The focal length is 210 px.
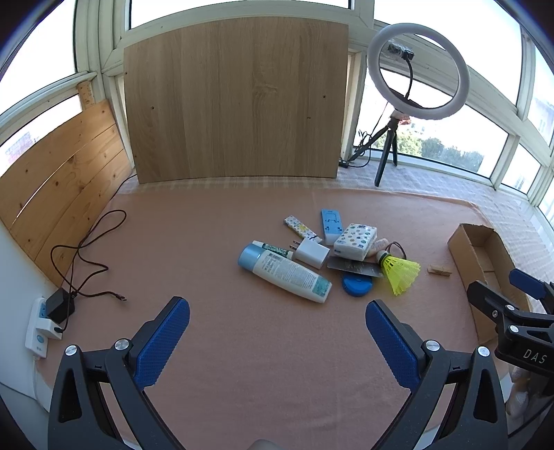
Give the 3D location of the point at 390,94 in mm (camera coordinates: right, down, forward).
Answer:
(275, -348, 385)

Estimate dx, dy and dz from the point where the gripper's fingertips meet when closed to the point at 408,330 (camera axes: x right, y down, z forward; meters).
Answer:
(0.057, 0.006, -0.057)

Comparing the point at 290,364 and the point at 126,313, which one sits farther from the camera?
the point at 126,313

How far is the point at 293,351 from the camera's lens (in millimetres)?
252

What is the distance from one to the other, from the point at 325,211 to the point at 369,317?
1.126 feet

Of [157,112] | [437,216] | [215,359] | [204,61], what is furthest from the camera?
[437,216]

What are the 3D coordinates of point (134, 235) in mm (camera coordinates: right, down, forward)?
(-306, -1, 377)

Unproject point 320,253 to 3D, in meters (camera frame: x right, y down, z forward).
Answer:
(0.066, 0.027, 0.334)

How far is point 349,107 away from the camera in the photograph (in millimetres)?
483

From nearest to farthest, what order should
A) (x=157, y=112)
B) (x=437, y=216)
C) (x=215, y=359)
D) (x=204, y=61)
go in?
(x=215, y=359) < (x=204, y=61) < (x=157, y=112) < (x=437, y=216)

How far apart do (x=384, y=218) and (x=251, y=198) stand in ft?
0.975

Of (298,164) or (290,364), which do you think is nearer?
(290,364)

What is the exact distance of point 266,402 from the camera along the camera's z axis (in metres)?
0.203

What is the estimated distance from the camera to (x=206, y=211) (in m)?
0.430

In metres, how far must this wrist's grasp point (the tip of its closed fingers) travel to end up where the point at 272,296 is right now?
0.185

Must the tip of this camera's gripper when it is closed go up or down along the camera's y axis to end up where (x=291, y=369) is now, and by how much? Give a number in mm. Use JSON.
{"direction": "down", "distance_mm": 135}

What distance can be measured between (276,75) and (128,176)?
529 mm

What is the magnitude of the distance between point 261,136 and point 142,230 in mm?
340

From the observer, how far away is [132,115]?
0.389 metres

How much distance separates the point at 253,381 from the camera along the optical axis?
0.729ft

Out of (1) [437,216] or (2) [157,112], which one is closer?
(2) [157,112]

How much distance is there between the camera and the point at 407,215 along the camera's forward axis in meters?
0.440

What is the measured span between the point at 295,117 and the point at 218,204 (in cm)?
26.4

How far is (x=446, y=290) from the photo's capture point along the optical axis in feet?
0.996

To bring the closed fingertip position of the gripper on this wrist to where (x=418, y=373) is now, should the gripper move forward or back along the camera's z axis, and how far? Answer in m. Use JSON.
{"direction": "back", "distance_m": 0.078}

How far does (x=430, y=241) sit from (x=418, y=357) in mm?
439

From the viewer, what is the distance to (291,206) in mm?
446
